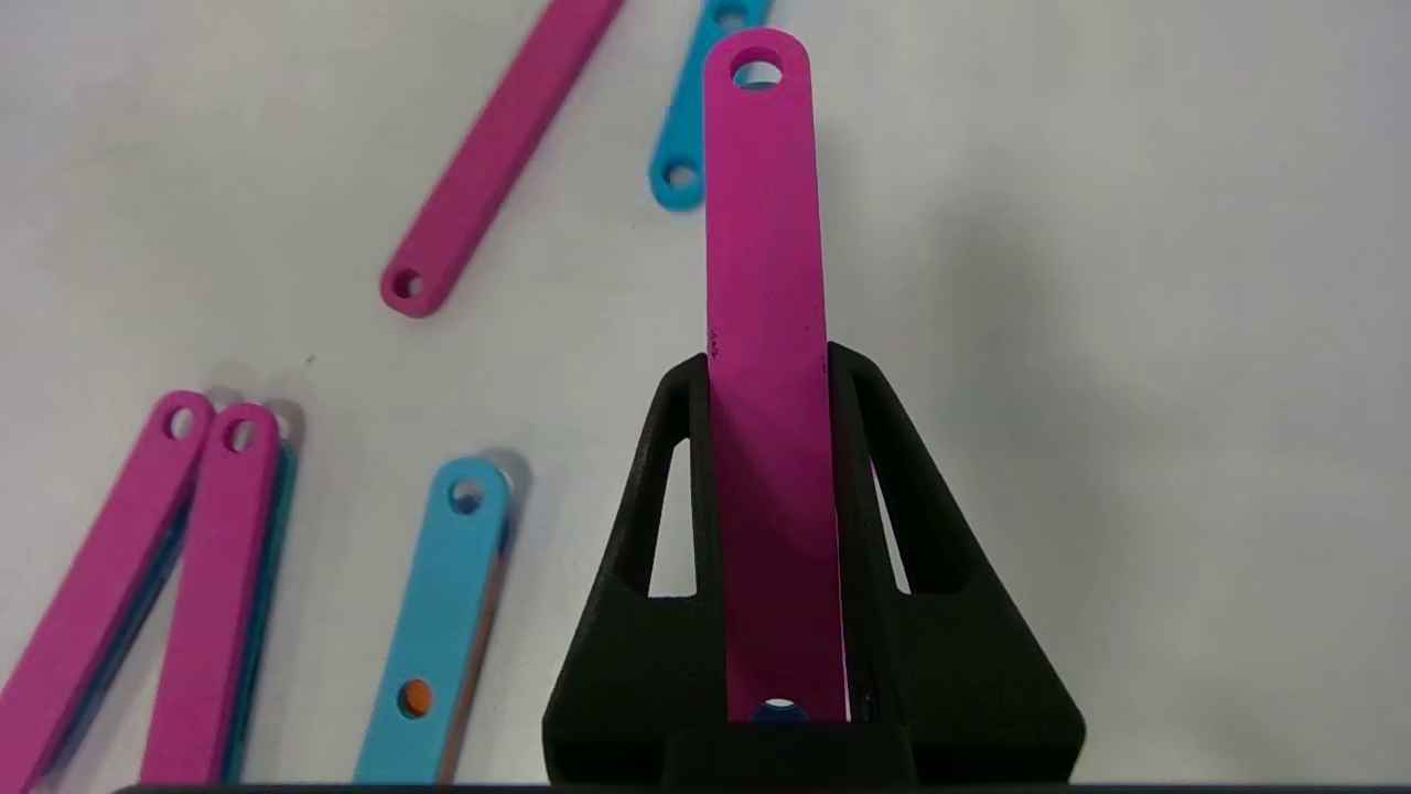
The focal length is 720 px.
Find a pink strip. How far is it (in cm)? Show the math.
Location: (764, 220)
Edges: (708, 380), (828, 373)
Span in the image = √((828 − 708)² + (380 − 373)²) = 120 px
True span ≈ 2.1 cm
Distance from the camera = focal length × true span / span in the image = 720 × 2.1 / 120 = 12.6 cm
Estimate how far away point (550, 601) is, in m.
0.183
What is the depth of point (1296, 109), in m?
0.183
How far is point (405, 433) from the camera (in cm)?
20.0
